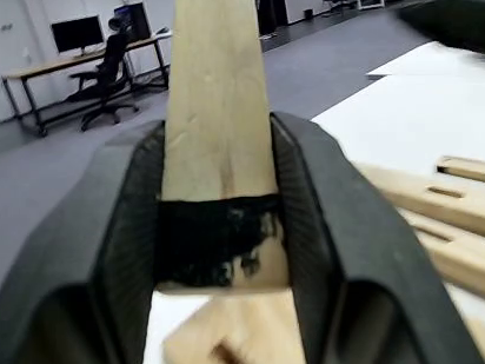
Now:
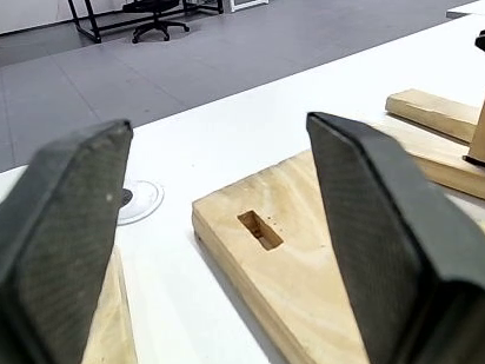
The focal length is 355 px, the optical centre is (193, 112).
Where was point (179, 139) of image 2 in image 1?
hidden
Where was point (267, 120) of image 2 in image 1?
hidden
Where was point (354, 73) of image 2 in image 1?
hidden
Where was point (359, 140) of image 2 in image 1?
on the gripper
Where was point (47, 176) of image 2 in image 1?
on the gripper
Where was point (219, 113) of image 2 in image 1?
hidden
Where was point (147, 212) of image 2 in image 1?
hidden
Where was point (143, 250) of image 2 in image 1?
out of view
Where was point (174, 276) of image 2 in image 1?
out of view
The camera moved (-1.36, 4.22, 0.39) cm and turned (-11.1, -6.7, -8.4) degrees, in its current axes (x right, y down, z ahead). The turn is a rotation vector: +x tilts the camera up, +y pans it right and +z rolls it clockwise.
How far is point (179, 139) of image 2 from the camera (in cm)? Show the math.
In image 1: hidden, so can't triangulate
Estimated depth ≈ 42.9 cm
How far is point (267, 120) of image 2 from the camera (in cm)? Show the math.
In image 1: hidden, so can't triangulate
Estimated depth ≈ 44.8 cm
